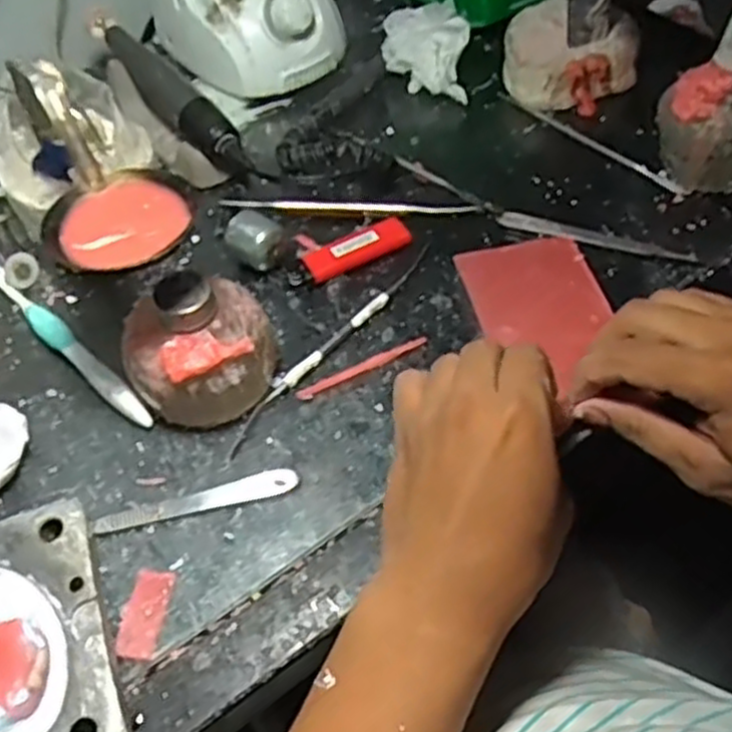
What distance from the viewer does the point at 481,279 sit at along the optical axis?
18.03 inches

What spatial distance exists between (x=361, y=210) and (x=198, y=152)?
0.12 metres

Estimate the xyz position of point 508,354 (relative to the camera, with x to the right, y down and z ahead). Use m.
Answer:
(0.066, -0.005, 0.364)

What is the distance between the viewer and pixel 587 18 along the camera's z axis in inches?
21.16

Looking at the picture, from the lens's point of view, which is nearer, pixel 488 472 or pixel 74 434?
pixel 488 472

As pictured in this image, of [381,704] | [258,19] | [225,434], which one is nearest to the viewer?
[381,704]

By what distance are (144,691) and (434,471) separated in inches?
6.14

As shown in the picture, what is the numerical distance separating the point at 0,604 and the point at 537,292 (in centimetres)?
31.6

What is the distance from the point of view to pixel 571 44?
0.55m

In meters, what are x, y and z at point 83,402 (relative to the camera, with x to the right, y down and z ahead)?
(-0.153, 0.020, 0.426)

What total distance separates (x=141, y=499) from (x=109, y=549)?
28 millimetres

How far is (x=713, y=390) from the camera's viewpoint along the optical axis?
0.34 meters

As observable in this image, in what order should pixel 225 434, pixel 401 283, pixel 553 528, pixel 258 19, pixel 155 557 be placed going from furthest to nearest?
pixel 258 19
pixel 401 283
pixel 225 434
pixel 155 557
pixel 553 528

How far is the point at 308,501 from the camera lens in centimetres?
38.5

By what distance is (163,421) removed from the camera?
0.41 meters

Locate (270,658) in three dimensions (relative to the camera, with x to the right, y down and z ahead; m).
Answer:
(-0.042, 0.128, 0.342)

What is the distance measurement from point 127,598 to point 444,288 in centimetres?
24.2

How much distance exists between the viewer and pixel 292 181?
530 millimetres

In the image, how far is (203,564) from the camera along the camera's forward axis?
1.207 feet

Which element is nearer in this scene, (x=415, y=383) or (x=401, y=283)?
(x=415, y=383)

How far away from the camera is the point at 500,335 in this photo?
1.440 ft

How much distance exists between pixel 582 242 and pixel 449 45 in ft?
0.65

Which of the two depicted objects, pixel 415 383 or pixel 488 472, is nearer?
pixel 488 472
